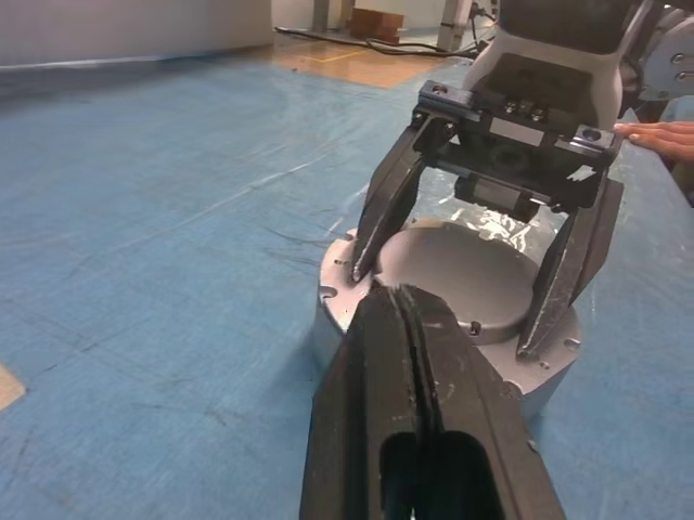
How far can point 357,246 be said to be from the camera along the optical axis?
5.97 inches

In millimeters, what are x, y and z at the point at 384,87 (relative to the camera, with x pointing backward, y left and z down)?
(-611, -52, -254)

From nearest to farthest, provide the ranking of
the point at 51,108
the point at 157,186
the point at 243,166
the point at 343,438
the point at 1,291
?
1. the point at 343,438
2. the point at 1,291
3. the point at 157,186
4. the point at 243,166
5. the point at 51,108

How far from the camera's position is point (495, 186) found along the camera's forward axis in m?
0.18

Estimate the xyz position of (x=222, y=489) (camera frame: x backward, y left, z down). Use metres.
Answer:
(-0.122, 0.036, 0.065)

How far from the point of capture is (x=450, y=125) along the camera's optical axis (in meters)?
0.17

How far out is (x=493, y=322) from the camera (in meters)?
0.13

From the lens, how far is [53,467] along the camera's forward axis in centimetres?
12.1

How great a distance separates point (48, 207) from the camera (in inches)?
9.38

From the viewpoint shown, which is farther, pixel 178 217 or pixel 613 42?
pixel 178 217

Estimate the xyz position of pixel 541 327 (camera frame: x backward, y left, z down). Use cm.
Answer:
(-13.2, -6.0, 2.0)

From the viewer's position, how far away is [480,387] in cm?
6.7

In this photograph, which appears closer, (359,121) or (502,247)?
(502,247)

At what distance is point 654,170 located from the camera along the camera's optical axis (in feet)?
1.47

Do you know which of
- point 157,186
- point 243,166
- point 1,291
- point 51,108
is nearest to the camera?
point 1,291

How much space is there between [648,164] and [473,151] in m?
0.40

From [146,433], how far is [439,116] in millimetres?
152

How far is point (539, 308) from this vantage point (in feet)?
0.44

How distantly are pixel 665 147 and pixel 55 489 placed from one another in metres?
0.65

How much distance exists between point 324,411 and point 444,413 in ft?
0.06

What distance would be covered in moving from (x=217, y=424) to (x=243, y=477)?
0.068 ft

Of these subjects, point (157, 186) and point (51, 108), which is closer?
point (157, 186)

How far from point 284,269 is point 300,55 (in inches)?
26.05
